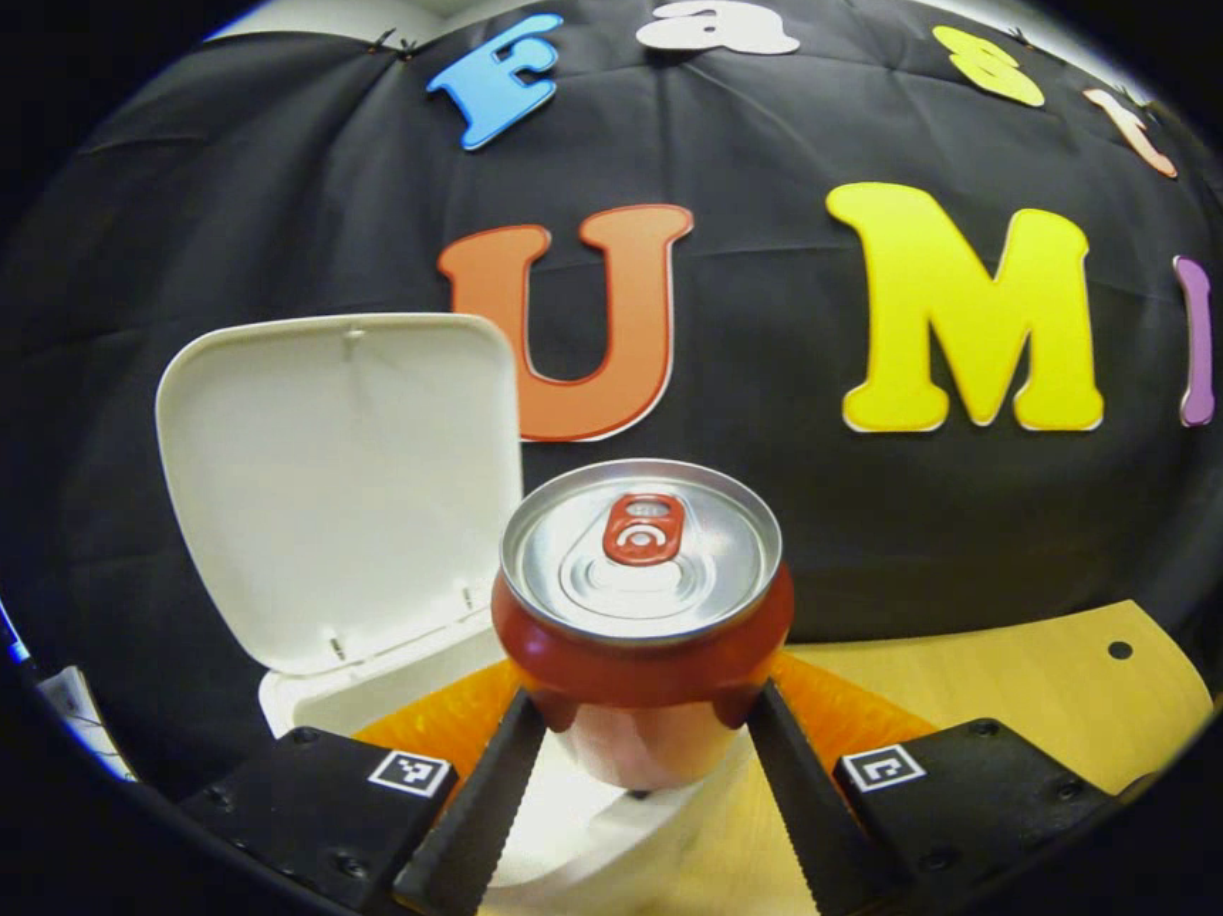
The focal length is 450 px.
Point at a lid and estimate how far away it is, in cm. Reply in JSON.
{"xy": [641, 547], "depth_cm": 9.4}
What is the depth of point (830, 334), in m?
0.402
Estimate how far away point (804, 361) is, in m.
0.416
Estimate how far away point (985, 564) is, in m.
0.435
